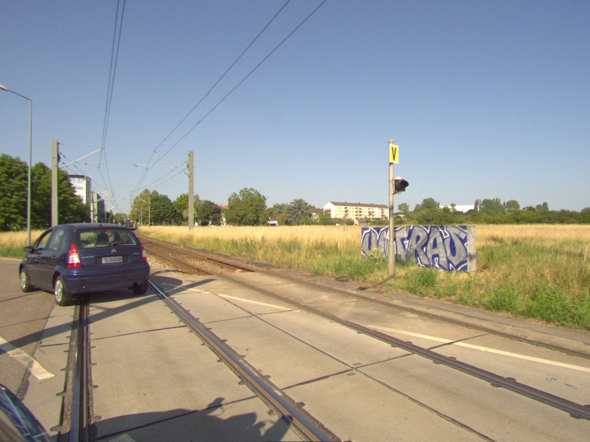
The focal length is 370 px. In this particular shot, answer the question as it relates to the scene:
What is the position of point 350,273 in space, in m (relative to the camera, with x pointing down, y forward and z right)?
(1.30, 9.30, 1.42)

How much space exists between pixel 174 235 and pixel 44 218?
3214 cm

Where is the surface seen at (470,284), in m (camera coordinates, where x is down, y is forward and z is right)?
(1.33, 7.90, 3.81)

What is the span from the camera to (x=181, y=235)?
3235cm

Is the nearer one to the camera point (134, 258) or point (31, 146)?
point (134, 258)

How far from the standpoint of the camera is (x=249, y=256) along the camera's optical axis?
15.8 meters

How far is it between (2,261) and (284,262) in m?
15.4

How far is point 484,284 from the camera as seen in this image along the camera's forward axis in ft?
24.4

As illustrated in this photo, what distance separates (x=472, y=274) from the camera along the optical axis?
8.46 metres

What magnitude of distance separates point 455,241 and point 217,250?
13359 mm

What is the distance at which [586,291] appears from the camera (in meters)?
6.27

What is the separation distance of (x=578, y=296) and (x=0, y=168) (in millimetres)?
59737

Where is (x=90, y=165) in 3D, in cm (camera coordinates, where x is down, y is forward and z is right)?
(-389, 2660, -1464)

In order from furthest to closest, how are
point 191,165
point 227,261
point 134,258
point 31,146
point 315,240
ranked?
point 191,165 > point 31,146 > point 227,261 > point 315,240 > point 134,258

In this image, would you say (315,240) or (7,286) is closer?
(7,286)

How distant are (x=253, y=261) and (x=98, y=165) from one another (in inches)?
714

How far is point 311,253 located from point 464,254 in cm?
498

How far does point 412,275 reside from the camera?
27.1 ft

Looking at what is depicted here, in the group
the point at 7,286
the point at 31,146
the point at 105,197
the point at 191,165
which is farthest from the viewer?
the point at 105,197

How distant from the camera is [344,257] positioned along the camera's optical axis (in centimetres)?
1177

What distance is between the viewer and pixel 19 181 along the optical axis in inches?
1901

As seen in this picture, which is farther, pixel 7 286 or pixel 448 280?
pixel 7 286

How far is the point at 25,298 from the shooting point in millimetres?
7884
